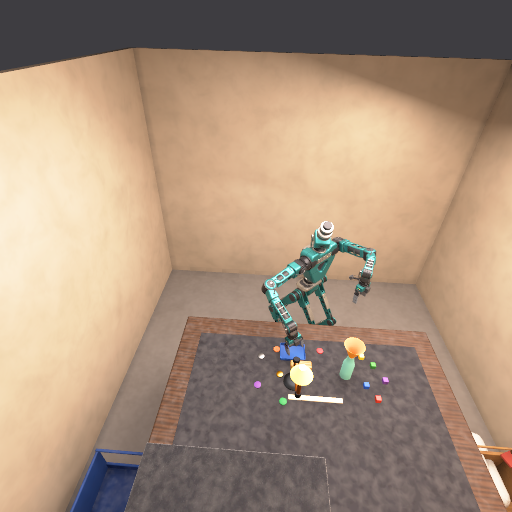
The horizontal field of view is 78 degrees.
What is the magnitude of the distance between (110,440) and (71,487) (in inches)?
13.04

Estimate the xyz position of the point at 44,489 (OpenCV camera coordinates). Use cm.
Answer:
(-117.0, 129.1, 174.6)

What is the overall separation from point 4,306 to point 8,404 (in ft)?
1.530

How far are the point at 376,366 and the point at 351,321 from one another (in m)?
1.267

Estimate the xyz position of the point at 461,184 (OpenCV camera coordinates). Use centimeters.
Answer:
(190.0, -66.1, 292.0)

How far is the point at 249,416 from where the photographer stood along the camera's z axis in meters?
1.718

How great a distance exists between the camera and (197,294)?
3.497m

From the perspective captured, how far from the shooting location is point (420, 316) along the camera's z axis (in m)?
3.308

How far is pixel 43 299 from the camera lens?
165.1cm

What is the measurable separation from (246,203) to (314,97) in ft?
3.771

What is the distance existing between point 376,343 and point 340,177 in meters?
1.591

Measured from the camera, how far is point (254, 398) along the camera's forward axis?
1800 millimetres

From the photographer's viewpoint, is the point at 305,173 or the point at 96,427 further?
the point at 305,173

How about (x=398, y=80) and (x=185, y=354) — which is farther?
(x=398, y=80)

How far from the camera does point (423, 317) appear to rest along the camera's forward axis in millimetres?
3298

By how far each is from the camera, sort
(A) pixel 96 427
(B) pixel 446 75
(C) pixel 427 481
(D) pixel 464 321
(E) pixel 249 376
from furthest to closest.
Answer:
1. (D) pixel 464 321
2. (B) pixel 446 75
3. (A) pixel 96 427
4. (E) pixel 249 376
5. (C) pixel 427 481

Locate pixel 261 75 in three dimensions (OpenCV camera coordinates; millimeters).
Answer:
(44, -1449, 2534)

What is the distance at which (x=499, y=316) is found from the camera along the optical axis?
2349 mm

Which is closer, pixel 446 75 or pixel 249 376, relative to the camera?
pixel 249 376

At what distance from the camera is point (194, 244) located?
141.17 inches

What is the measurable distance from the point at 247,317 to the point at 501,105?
2.804m

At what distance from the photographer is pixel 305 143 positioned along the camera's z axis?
283.0cm

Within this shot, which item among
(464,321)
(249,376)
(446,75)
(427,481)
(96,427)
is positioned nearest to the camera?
(427,481)
